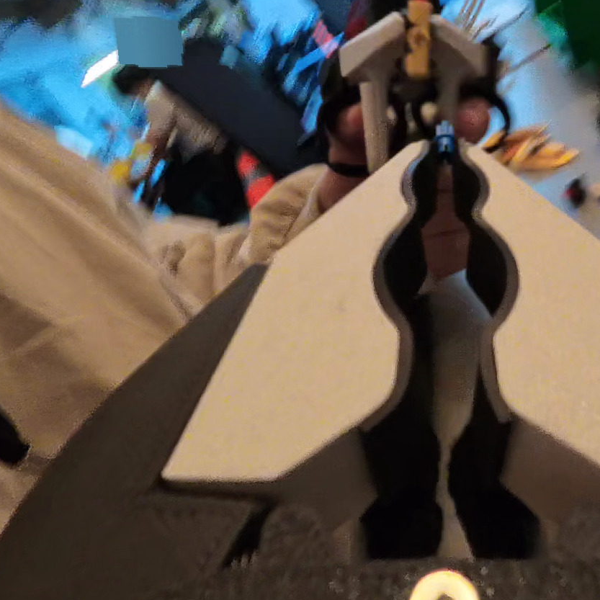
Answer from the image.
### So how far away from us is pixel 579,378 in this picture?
0.071 meters

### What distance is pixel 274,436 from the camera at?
0.075 meters

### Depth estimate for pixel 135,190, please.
3.502 meters

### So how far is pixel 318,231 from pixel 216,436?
0.041 meters

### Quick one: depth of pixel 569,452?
0.064 meters

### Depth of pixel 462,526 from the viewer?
0.237 meters

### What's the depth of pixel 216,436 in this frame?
0.076 meters

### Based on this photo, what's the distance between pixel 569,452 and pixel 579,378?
0.011 meters

